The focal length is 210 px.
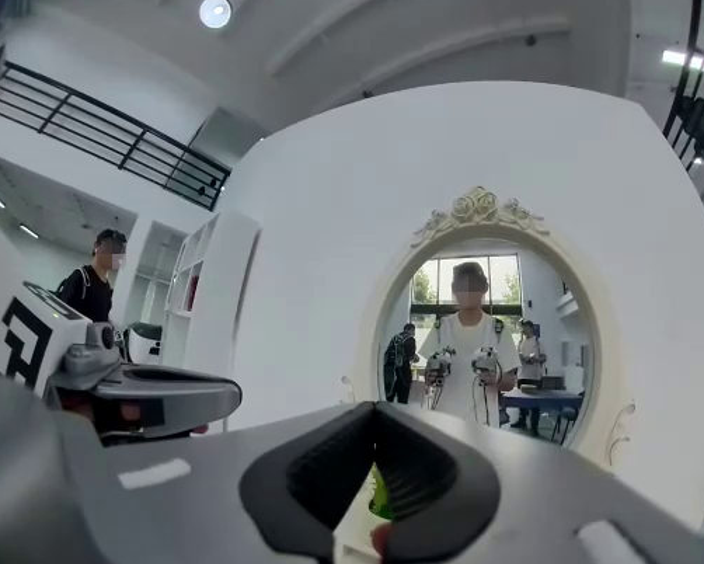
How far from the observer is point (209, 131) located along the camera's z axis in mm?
3098

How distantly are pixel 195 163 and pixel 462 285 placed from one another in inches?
174.60

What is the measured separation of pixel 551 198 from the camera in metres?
0.340

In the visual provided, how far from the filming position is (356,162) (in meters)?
0.795

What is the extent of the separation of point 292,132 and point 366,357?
1860mm

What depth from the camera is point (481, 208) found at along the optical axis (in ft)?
1.311

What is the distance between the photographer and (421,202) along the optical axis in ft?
1.773

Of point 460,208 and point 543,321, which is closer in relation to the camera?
point 543,321

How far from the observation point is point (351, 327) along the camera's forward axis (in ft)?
1.794

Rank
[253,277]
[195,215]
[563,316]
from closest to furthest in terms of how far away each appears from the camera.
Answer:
[563,316], [253,277], [195,215]

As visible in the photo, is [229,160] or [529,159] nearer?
[529,159]

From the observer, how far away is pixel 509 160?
16.90 inches

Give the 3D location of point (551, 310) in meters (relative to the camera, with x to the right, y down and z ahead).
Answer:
(0.396, 0.053, 0.313)

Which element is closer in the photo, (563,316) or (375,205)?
(563,316)

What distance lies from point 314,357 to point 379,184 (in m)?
0.579

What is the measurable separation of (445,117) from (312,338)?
0.892 meters

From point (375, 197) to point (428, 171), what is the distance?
182 mm

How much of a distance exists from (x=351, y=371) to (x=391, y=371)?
3.92 inches

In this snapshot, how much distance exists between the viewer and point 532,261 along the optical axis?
0.360m

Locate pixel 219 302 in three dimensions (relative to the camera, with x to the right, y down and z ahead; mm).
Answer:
(-752, 106, 1112)

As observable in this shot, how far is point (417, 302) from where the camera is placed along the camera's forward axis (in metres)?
0.486

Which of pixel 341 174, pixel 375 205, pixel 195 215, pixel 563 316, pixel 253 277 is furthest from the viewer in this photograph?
pixel 195 215

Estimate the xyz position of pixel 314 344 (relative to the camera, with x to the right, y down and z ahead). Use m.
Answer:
(-0.112, 0.184, 0.610)
